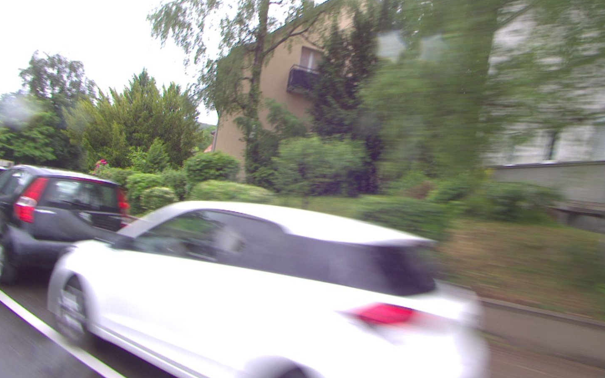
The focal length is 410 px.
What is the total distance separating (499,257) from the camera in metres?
6.64

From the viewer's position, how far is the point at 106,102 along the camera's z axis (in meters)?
26.1

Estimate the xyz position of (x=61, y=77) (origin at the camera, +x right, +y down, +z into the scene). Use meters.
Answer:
(-30.61, -13.64, 54.60)

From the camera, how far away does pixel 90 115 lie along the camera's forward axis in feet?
82.5

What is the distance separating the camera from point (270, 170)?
17.3 metres

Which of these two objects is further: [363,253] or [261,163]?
[261,163]

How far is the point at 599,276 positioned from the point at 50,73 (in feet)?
209

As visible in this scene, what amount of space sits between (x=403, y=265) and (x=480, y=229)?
5.70 meters

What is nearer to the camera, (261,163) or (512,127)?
(512,127)

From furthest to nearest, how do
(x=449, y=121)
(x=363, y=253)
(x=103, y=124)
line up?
(x=103, y=124) > (x=449, y=121) > (x=363, y=253)

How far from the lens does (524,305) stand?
4.93 meters

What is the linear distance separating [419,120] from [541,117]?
4.58 feet

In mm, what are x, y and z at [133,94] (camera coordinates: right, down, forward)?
(-11001, -5921, 27715)

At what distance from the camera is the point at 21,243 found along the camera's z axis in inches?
209

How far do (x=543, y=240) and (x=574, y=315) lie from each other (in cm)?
264

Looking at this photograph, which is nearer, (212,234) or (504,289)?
(212,234)

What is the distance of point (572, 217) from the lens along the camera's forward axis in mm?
11166

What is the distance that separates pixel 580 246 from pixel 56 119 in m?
57.9

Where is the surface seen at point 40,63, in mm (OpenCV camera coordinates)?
(-32387, -14857, 53264)

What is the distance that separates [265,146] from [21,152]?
43.2m

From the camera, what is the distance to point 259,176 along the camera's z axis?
17411 millimetres

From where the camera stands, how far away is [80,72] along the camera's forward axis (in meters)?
56.7

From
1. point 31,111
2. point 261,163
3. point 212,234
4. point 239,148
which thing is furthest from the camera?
point 31,111
